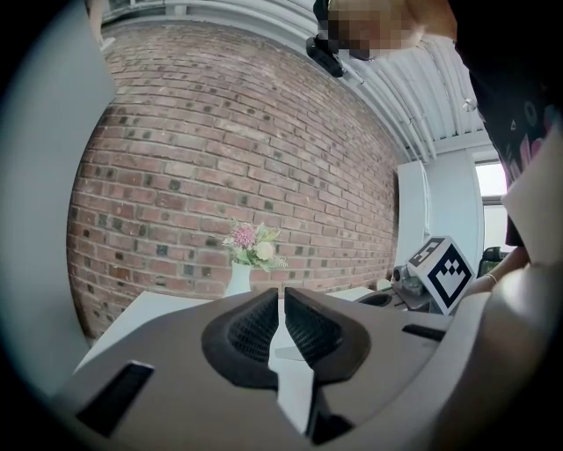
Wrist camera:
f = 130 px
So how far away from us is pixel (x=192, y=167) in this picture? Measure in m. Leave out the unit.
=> 0.430
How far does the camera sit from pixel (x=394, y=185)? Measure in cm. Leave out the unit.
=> 112.8
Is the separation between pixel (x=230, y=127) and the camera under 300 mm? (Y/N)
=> N
